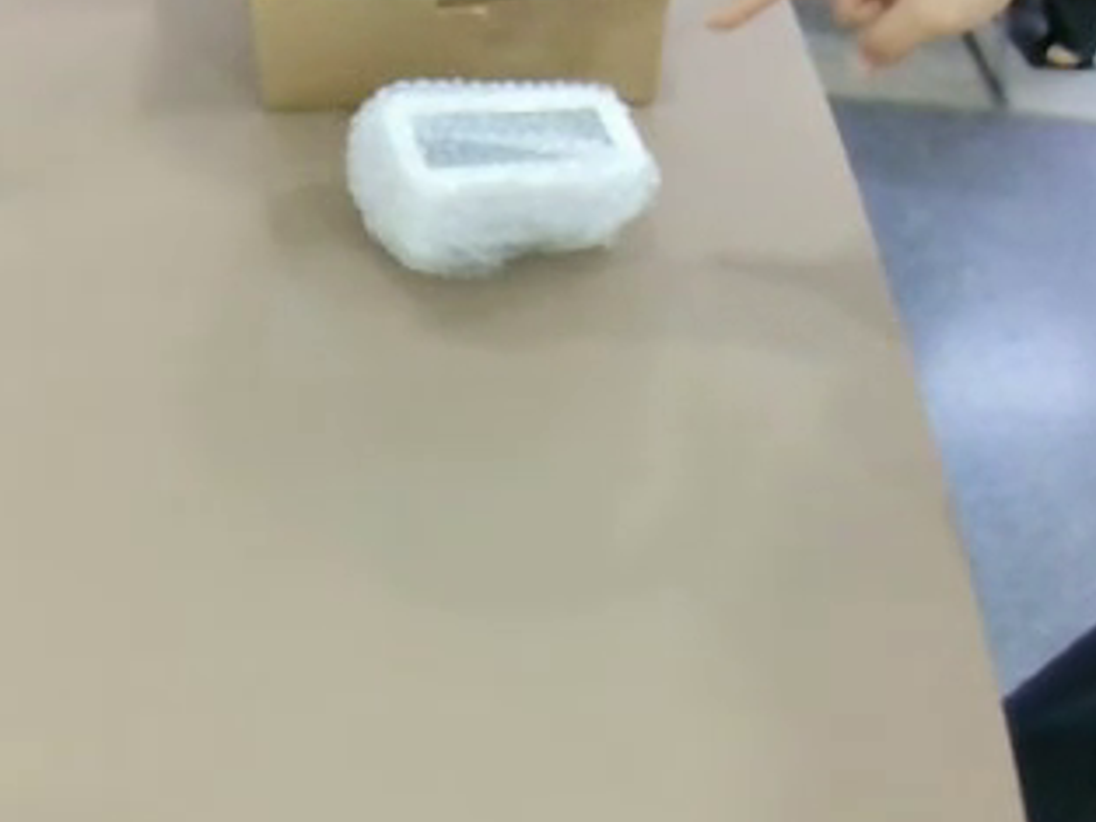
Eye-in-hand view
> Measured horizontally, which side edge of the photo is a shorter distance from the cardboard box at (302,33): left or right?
left
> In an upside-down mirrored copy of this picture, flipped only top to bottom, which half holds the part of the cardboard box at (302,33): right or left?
left
